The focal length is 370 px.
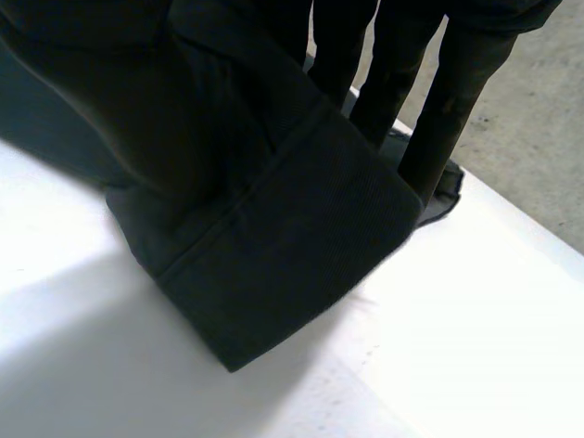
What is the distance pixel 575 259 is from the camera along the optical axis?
0.50m

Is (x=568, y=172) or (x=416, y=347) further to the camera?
(x=568, y=172)

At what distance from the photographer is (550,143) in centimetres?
54.4

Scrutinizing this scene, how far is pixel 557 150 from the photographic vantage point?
1.778ft

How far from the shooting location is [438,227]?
1.222 ft

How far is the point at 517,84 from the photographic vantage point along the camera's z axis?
54.5 centimetres

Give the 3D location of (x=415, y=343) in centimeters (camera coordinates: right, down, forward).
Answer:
(8.5, 8.5, 25.0)

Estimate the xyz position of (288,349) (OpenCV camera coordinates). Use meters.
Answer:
(-0.002, 0.073, 0.205)

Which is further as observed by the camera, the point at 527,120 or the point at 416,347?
the point at 527,120

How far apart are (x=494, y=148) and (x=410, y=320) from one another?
442 millimetres

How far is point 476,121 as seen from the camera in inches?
23.04

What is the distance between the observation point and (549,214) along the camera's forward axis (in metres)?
0.57

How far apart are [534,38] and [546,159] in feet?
0.57

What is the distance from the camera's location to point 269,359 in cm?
19.6

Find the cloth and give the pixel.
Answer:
(264, 230)

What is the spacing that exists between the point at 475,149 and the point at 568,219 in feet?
0.57

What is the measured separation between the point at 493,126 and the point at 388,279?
1.405 feet
